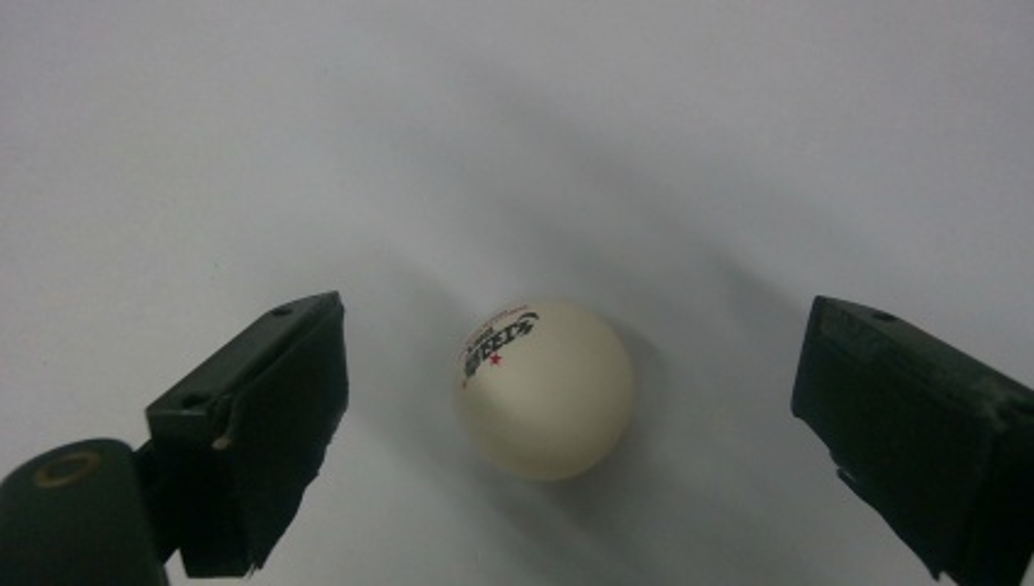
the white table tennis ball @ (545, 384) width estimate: 3.7cm
